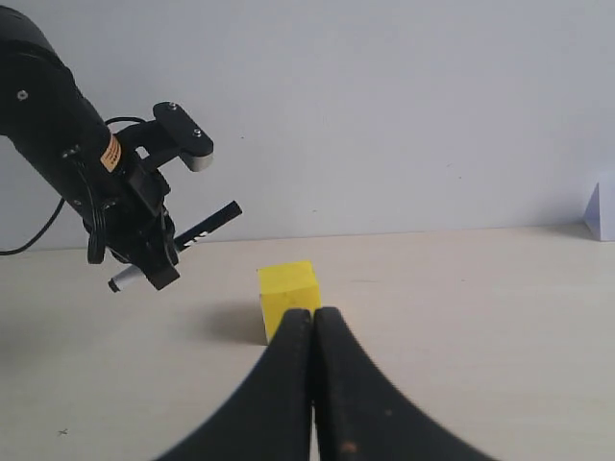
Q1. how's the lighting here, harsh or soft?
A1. It's soft and fairly even, with only faint shadows on the table.

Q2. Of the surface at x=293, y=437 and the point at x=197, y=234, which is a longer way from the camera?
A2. point at x=197, y=234

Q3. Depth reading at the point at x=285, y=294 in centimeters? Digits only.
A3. 43.8

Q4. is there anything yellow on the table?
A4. Yes, there's a yellow block sitting on it.

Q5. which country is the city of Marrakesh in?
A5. Morocco

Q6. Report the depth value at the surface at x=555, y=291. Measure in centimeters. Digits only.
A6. 51.4

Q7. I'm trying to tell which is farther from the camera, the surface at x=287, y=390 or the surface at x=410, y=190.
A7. surface at x=410, y=190

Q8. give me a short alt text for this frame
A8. A black robotic gripper holds a stick-like object above a pale tabletop with a yellow block on it.

